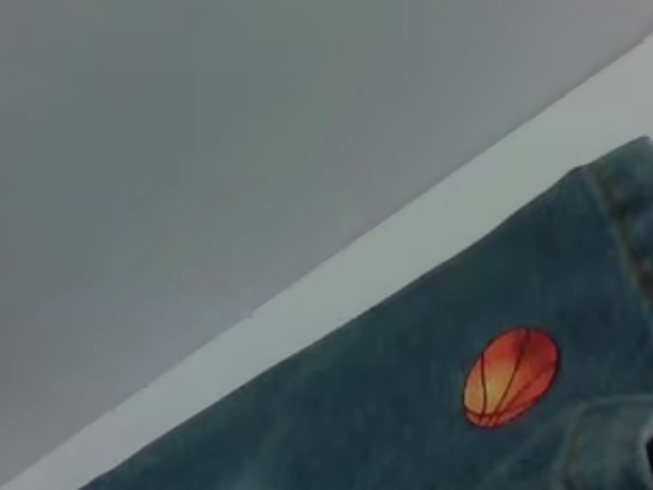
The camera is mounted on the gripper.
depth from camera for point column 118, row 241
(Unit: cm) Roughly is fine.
42 cm.

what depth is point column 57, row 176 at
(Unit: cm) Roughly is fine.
40 cm.

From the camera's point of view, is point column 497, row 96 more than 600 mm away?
Nope.

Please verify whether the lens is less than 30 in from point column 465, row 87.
Yep.

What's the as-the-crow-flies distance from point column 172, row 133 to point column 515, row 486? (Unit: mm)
184 mm.

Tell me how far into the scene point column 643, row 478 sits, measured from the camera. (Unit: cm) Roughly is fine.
23 cm.

